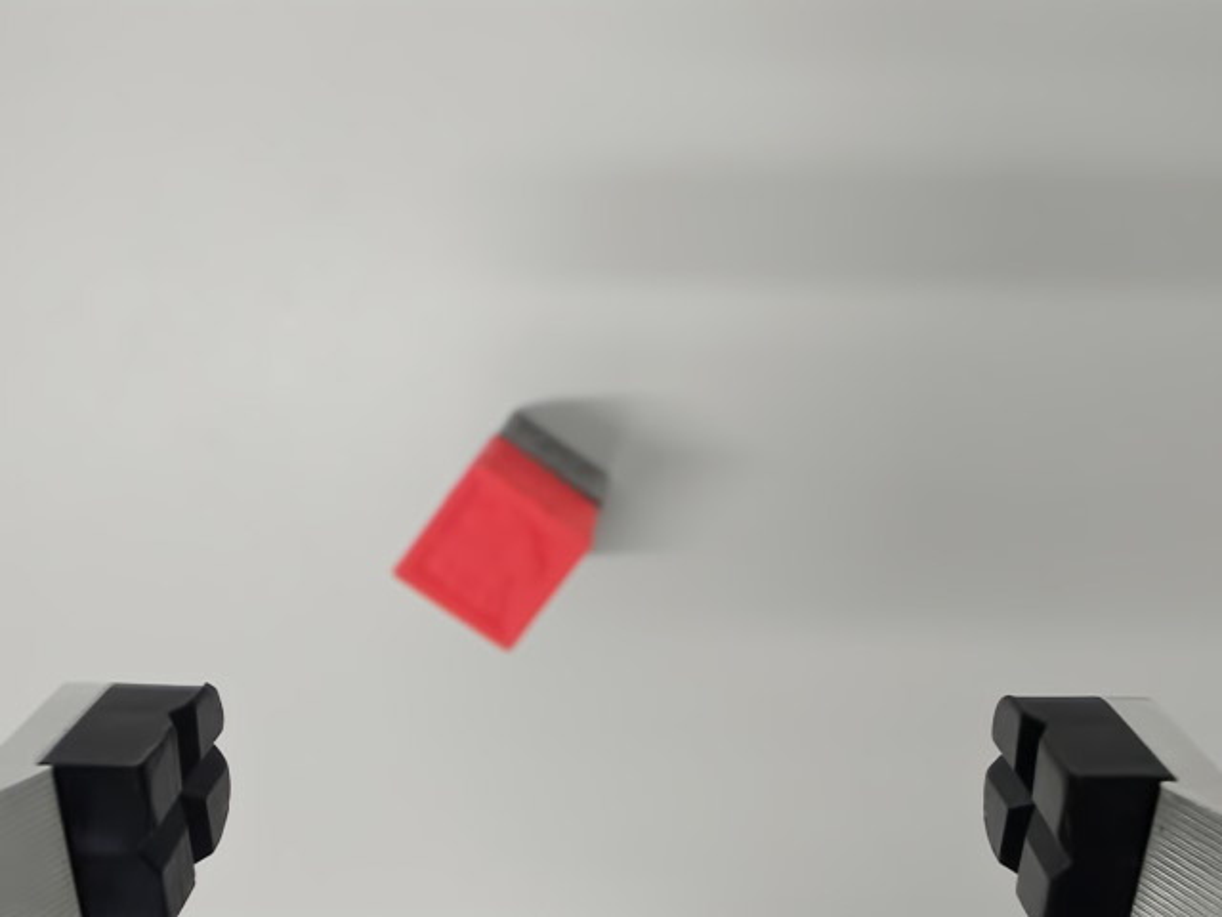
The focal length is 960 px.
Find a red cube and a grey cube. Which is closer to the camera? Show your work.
Red cube: at (497, 545), depth ≈ 36.0 cm
Grey cube: at (568, 455), depth ≈ 44.8 cm
Compare the depths: 36.0 < 44.8
Closer: red cube
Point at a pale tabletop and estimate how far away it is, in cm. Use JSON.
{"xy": [860, 287], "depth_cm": 44.2}
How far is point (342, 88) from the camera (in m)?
0.43
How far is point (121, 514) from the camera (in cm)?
46.9
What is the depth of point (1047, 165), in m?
0.43
